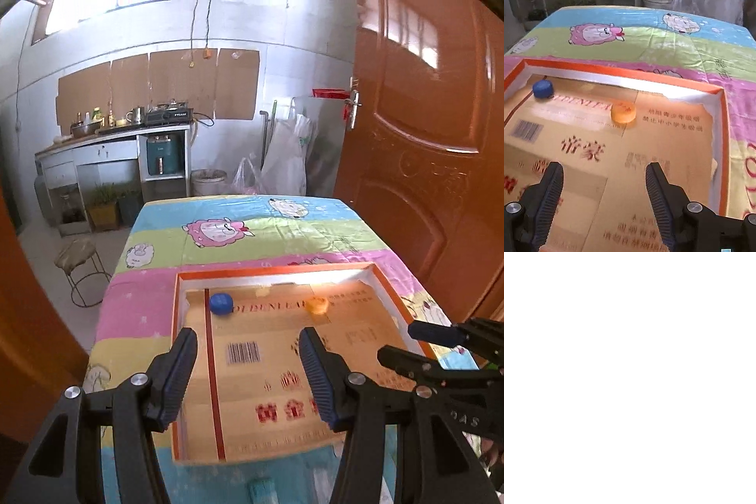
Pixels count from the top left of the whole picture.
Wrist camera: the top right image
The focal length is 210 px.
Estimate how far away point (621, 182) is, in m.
0.197
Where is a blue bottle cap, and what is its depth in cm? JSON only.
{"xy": [542, 88], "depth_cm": 28.4}
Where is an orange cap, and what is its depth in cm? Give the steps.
Position in the image: (623, 112)
Endpoints: (610, 113), (635, 113)
Span in pixels = 635 − 610 = 25 px
Actual span ≈ 2.9 cm
Distance = focal length × actual span / span in pixels = 210 × 2.9 / 25 = 24.4 cm
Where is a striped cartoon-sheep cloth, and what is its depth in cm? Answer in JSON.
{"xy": [678, 50], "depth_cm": 35.3}
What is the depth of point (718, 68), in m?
0.317
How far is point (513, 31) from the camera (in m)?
2.018
